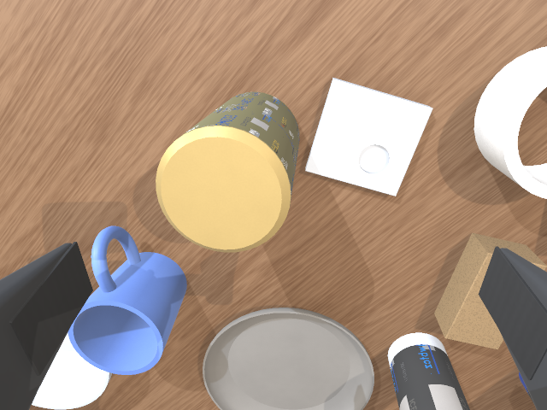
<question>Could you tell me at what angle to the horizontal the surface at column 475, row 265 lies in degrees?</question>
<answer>Around 90°.</answer>
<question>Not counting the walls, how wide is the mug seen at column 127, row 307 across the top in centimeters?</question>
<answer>Around 6.3cm.</answer>
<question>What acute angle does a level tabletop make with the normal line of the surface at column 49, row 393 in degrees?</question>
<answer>Around 18°.</answer>
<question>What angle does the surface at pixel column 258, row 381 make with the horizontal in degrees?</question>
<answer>Around 0°.</answer>
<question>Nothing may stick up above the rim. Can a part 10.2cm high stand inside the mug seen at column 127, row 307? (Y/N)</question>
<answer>N.</answer>
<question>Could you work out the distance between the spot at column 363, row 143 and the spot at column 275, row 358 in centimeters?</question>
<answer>Around 23.1cm.</answer>
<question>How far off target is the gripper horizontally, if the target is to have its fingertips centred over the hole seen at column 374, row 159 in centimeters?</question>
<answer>Around 5.8cm.</answer>
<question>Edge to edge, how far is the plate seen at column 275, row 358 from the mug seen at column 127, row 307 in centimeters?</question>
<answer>Around 4.2cm.</answer>
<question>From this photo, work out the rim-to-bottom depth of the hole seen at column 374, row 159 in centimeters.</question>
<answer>Around 0.4cm.</answer>
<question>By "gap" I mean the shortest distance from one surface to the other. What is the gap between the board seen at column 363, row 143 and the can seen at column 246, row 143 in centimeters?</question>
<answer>Around 1.0cm.</answer>
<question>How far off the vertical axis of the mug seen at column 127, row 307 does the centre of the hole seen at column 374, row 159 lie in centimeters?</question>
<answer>Around 22.5cm.</answer>
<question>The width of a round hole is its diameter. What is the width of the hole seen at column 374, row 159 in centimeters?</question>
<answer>Around 2.3cm.</answer>
